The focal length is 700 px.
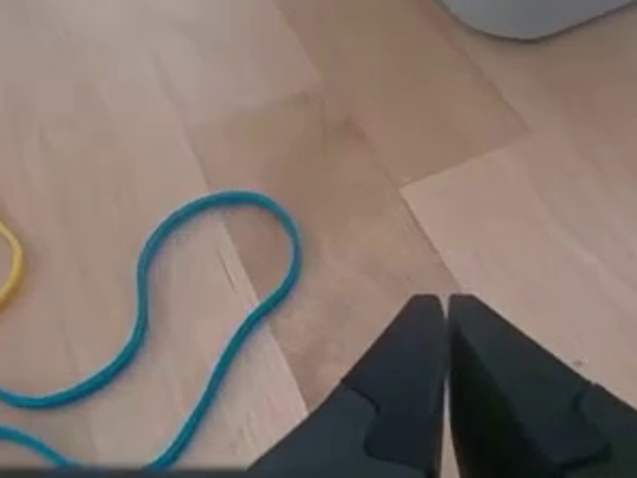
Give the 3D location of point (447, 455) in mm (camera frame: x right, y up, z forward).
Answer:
(28, -47, 150)

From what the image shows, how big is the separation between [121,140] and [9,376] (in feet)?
0.250

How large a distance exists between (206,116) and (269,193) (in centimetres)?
3.7

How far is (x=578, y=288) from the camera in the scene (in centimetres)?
17.3

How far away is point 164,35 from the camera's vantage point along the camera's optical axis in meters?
0.240

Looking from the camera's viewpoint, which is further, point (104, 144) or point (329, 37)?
point (329, 37)

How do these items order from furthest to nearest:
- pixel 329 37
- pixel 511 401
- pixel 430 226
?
pixel 329 37 → pixel 430 226 → pixel 511 401

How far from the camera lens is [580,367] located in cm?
16.0

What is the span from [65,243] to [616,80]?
0.567 feet

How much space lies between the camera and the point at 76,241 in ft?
0.628

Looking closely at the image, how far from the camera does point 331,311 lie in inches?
6.83

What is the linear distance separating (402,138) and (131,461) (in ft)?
0.373

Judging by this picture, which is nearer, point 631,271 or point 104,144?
point 631,271

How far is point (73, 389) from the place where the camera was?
165mm

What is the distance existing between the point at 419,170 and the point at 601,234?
0.175 ft

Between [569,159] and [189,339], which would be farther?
[569,159]

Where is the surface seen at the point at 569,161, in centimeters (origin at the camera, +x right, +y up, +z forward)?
(7.3, 2.3, 19.7)

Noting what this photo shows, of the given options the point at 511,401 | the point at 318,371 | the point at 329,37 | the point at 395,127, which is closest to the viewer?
the point at 511,401

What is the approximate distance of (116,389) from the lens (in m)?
0.166

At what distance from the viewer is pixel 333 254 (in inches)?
7.23

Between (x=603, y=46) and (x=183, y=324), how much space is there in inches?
6.42

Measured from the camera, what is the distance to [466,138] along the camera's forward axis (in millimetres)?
204

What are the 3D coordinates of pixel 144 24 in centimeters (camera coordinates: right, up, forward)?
(-5.9, 7.4, 24.4)
